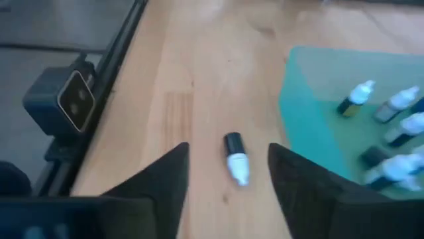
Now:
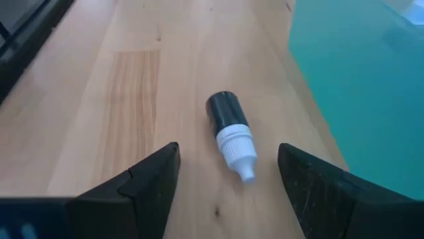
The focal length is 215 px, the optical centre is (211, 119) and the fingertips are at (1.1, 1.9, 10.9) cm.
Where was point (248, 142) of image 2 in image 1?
[246, 163]
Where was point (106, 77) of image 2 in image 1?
[161, 113]
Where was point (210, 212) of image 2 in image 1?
[220, 198]
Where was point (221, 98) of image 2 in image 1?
[232, 136]
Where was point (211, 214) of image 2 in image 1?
[222, 199]
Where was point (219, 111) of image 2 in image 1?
[230, 144]
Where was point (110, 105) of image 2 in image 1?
[165, 133]
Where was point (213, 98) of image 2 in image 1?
[227, 136]
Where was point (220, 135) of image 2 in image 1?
[230, 158]
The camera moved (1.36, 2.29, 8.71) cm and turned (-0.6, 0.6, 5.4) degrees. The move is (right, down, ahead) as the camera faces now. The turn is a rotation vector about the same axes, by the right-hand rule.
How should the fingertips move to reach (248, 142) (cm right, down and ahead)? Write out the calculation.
Same point in image 1: (246, 163)
Lens distortion: small, but the shift is too small to rely on once the turn is undone
Depth by eye: about 9.5 cm
Right of the camera = (x - centre x) * depth / focal length = (248 - 211) * 9.5 / 215 = 1.6 cm
Down from the camera = (y - centre y) * depth / focal length = (142 - 119) * 9.5 / 215 = 1.0 cm
Offset = (right, down, depth) - fingertips = (1.6, 1.0, 9.5) - (1.1, 1.9, 10.9) = (0.5, -0.9, -1.4) cm
Between the fingers? maybe
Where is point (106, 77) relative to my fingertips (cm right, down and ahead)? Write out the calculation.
Same point in image 1: (161, 113)
Lens distortion: small
Without the rotation = (161, 113) rotated by (0.6, -0.6, -5.4) degrees = (158, 116)
Parallax in x = 158 - 106 = 52 px
Pixels from centre = 158 - 211 = -53 px
Depth = (focal length * move right - pixels from centre * move ahead) / parallax = (215 * 1.36 - (-53) * 8.71) / 52 = (292.4 - (-461.63)) / 52 = 754.03 / 52 = 14.5 cm
Right of the camera = (x - centre x) * depth / focal length = (106 - 211) * 14.5 / 215 = -7.1 cm
Down from the camera = (y - centre y) * depth / focal length = (77 - 119) * 14.5 / 215 = -2.8 cm
Offset = (right, down, depth) - fingertips = (-7.1, -2.8, 14.5) - (1.1, 1.9, 10.9) = (-8.2, -4.7, 3.6) cm
Between the fingers? no
